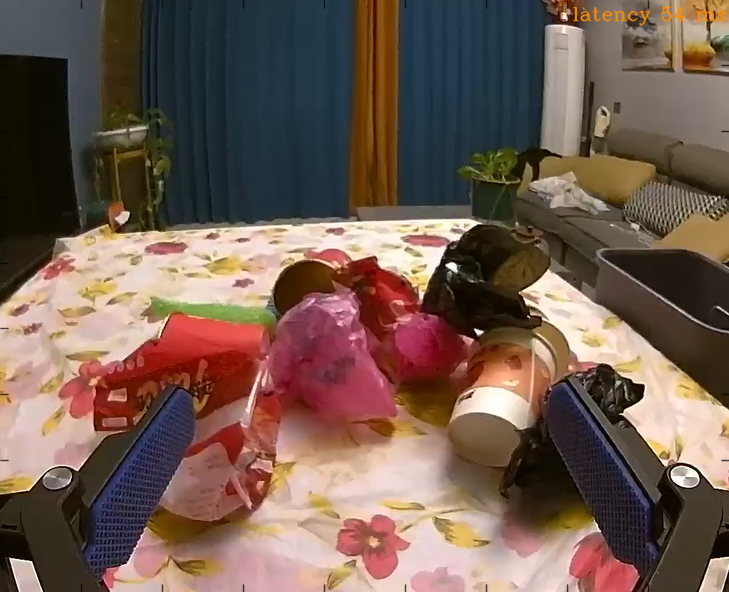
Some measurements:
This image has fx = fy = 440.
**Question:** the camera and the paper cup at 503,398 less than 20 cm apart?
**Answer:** nope

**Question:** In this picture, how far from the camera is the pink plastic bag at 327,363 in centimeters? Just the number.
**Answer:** 29.9

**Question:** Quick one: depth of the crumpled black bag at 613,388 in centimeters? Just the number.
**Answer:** 24.4

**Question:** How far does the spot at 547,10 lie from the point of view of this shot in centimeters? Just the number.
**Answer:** 287.8

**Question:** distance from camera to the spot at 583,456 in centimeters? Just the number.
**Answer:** 8.6

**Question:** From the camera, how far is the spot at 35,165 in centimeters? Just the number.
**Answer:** 132.4

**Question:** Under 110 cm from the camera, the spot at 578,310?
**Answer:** yep

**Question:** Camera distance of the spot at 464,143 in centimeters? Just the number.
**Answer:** 335.3

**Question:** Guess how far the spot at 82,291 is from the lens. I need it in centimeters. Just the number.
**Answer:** 51.0

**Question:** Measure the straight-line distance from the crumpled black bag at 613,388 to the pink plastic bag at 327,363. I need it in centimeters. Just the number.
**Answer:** 19.3

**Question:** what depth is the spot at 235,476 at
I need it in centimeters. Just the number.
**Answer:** 21.1

